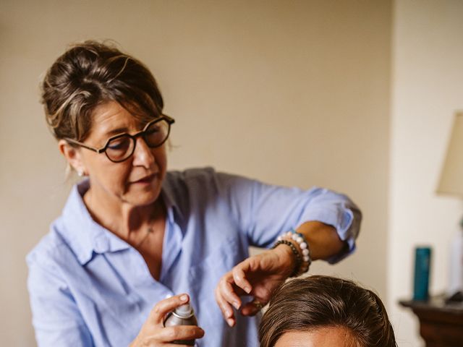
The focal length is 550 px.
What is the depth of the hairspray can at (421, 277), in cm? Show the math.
Edge pixels: (423, 246), (420, 301)
Physical span: about 24.9 cm
Span in the image = sqrt((423 - 420)^2 + (301 - 246)^2) = 55 px
Depth = focal length * physical span / span in the image = 550 * 24.9 / 55 = 249.0 cm
